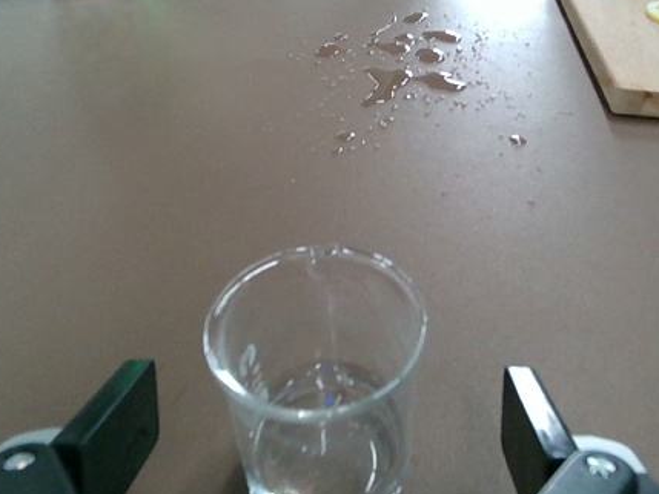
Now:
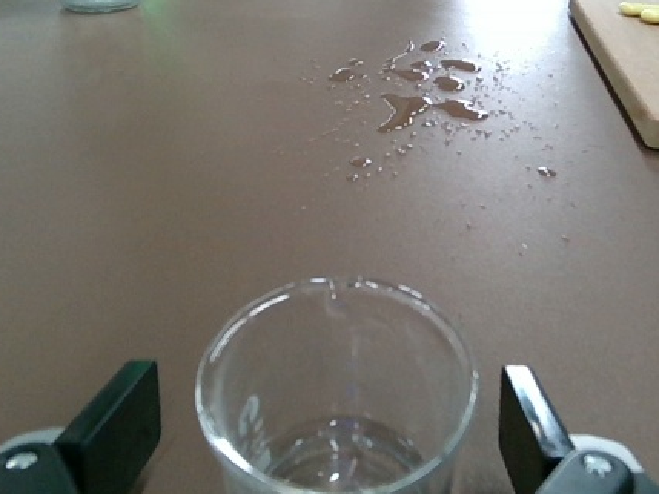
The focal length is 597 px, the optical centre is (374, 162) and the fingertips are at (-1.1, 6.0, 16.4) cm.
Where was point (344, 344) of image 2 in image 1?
[324, 302]
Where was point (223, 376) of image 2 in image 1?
[225, 329]
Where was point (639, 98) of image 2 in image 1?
[607, 67]
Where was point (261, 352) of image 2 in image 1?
[255, 310]
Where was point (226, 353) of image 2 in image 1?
[226, 311]
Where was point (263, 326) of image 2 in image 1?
[256, 288]
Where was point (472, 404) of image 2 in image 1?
[423, 335]
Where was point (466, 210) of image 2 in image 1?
[441, 179]
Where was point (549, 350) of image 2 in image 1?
[510, 303]
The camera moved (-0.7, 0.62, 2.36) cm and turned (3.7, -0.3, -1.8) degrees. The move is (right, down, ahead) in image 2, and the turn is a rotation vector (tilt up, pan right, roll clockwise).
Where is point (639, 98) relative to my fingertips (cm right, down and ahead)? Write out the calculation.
Same point in image 1: (607, 67)
Lens distortion: small
With the camera's turn undone = (607, 67) rotated by (-3.7, 0.3, 1.8) degrees = (611, 113)
Parallax in x = 611 - 639 = -28 px
Pixels from centre = 611 - 374 = 237 px
Depth = (focal length * move right - pixels from centre * move ahead) / parallax = (597 * (-0.7) - 237 * 2.36) / (-28) = (-417.9 - 559.32) / (-28) = -977.22 / (-28) = 34.9 cm
Right of the camera: about 15.7 cm
Down from the camera: about -3.7 cm
From the fingertips = (right, down, depth) - fingertips = (15.7, -3.7, 34.9) - (-1.1, 6.0, 16.4) = (16.8, -9.7, 18.5) cm
Between the fingers? no
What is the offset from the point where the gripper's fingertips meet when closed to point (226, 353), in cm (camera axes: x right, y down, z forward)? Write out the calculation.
Same point in image 1: (226, 311)
Lens distortion: small
With the camera's turn undone = (226, 311) rotated by (-3.7, 0.3, 1.8) degrees = (221, 348)
Parallax in x = 221 - 226 = -5 px, too small to triangulate
Depth: about 17.1 cm
Right of the camera = (x - centre x) * depth / focal length = (226 - 374) * 17.1 / 597 = -4.2 cm
Down from the camera = (y - centre y) * depth / focal length = (353 - 162) * 17.1 / 597 = 5.5 cm
From the fingertips = (right, down, depth) - fingertips = (-4.2, 5.5, 17.1) - (-1.1, 6.0, 16.4) = (-3.1, -0.5, 0.7) cm
Between the fingers? maybe
